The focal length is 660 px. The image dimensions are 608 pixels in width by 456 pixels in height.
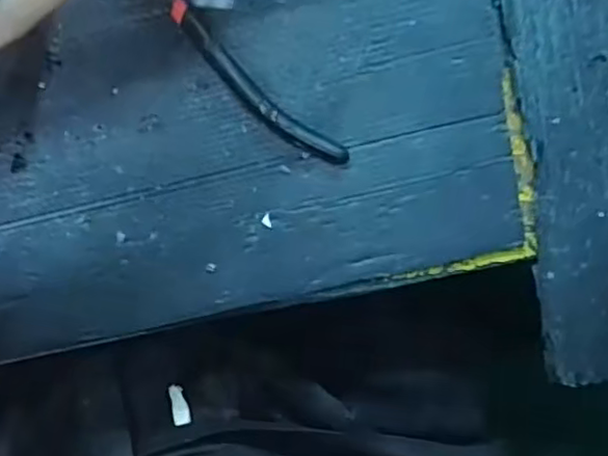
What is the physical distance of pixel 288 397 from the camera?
385 millimetres

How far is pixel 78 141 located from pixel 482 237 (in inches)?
7.93

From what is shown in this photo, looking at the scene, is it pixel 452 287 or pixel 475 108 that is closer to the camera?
pixel 475 108

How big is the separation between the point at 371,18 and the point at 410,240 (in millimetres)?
106

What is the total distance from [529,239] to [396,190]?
0.067 meters

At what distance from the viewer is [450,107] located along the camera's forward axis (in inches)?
12.79

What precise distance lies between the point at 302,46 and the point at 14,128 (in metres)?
0.146

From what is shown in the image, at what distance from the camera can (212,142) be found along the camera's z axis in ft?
1.045

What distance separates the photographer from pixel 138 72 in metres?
0.312

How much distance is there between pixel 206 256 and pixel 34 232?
0.286ft

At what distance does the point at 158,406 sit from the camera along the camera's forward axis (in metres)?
0.405

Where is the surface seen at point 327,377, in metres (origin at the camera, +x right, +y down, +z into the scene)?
(0.013, 0.086, 0.378)

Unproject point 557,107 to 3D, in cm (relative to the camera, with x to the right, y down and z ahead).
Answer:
(11.5, -5.5, 32.4)

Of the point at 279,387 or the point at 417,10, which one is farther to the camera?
the point at 279,387

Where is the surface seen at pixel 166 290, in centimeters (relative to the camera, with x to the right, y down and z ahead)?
(-6.8, 3.1, 32.0)

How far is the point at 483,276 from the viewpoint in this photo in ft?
1.192

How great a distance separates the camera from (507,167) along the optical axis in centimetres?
32.7

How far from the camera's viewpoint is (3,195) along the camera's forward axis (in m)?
0.313

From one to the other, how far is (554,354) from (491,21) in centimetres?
16.2

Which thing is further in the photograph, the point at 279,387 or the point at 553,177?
the point at 279,387

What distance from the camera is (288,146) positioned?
320 mm
